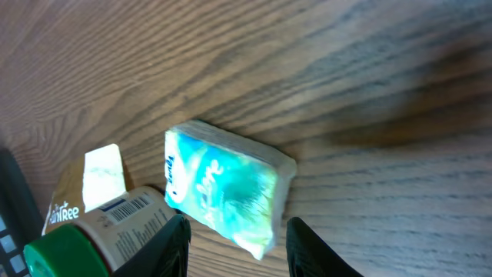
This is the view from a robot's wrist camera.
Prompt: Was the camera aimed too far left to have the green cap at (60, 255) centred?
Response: no

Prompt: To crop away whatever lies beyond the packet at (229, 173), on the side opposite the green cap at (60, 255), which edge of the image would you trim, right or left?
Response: right

